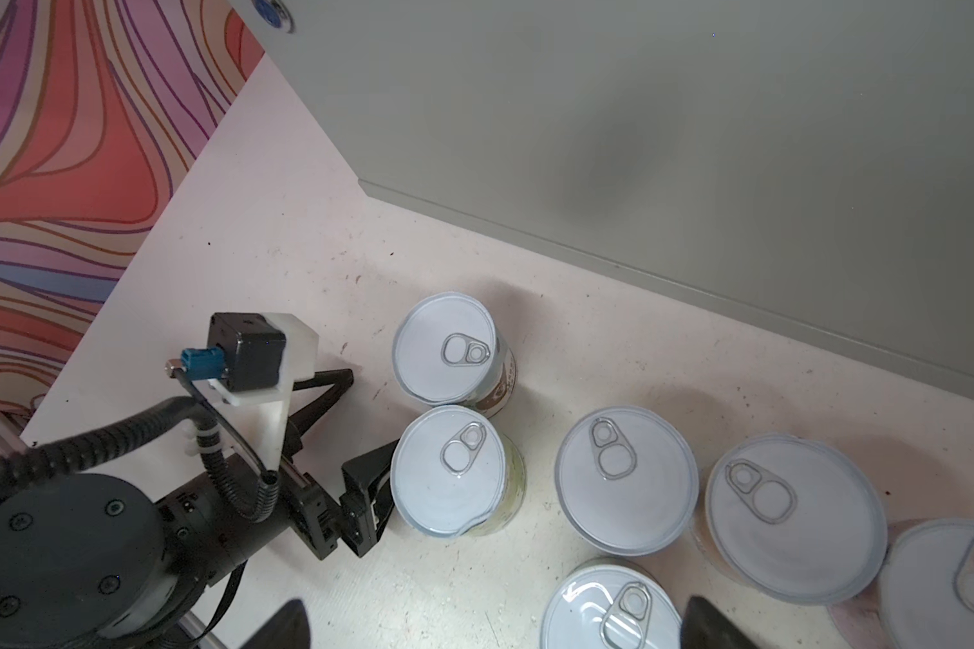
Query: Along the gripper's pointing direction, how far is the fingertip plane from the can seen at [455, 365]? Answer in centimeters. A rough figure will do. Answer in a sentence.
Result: Looking down the gripper's axis, the fingertips are behind the can seen at [455, 365] by 19 centimeters.
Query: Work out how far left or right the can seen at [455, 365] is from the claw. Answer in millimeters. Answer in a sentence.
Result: Measured sideways from the fingers, the position of the can seen at [455, 365] is 18 millimeters to the left.
